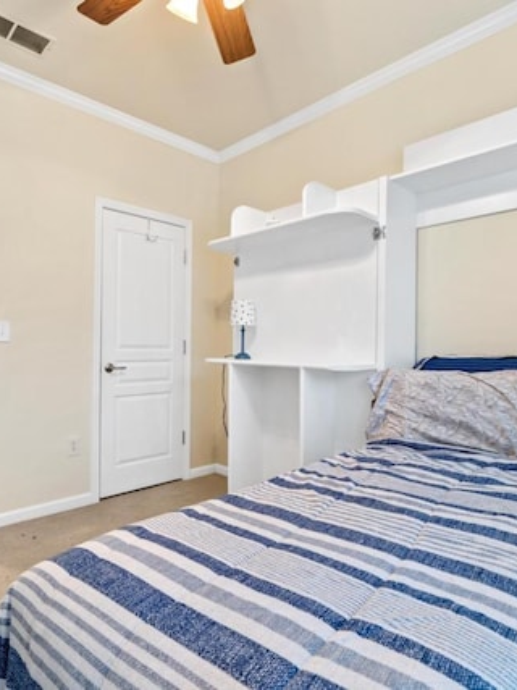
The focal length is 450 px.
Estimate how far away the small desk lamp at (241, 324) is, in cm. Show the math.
Edge pixels: (243, 299), (243, 360)
Physical span ≈ 39.1 cm
Span in the image = 360 - 299 = 61 px
Depth = focal length × physical span / span in the image = 450 × 39.1 / 61 = 288.4 cm
